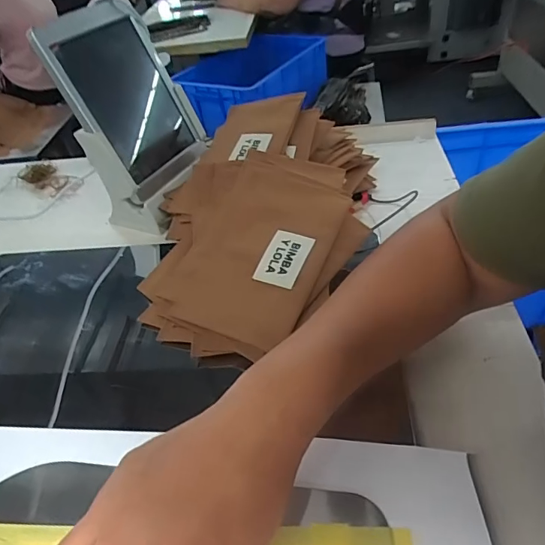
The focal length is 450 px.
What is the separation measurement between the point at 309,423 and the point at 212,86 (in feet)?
4.463

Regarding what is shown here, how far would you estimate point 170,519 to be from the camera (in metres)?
0.202

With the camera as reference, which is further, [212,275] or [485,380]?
[212,275]

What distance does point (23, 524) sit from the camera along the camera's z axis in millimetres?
306

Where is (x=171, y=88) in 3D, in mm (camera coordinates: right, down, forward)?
(-132, -240, 585)

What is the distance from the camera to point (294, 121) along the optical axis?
531mm

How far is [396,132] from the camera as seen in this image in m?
0.678

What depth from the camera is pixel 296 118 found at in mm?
533

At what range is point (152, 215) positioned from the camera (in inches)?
21.89

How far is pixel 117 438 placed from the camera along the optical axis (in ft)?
1.132

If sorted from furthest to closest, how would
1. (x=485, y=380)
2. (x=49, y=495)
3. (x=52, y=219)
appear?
(x=52, y=219), (x=485, y=380), (x=49, y=495)

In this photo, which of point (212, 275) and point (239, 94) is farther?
point (239, 94)

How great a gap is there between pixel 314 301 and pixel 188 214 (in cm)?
18.6

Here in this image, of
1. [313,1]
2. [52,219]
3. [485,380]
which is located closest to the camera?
[485,380]

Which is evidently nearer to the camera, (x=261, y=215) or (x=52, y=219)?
(x=261, y=215)

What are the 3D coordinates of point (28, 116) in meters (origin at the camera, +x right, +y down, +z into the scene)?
(-1.038, -0.662, 1.903)

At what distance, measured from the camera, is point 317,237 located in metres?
0.424

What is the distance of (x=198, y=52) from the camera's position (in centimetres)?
163.6

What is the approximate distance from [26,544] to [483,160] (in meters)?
0.816

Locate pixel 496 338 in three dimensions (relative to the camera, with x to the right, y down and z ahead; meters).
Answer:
(0.193, 0.056, 0.387)

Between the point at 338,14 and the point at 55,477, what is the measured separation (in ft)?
6.368

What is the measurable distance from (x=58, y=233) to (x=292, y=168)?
1.157 feet

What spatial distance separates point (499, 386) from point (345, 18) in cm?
185.8
